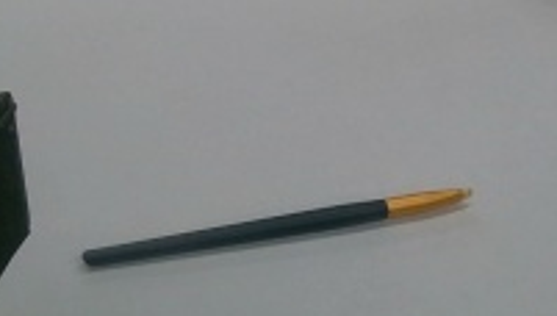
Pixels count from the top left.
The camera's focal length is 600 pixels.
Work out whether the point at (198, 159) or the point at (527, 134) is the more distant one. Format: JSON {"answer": "point at (527, 134)"}
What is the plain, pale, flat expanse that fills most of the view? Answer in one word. Surface
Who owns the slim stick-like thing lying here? The photo doesn't show who owns it.
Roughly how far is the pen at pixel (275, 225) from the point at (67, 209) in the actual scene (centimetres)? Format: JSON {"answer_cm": 7.4}
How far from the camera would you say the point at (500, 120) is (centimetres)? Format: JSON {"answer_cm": 30.2}
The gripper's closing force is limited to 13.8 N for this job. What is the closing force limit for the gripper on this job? 13.8 N
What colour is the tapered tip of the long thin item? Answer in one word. Gold
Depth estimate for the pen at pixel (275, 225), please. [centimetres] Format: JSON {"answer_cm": 21.6}
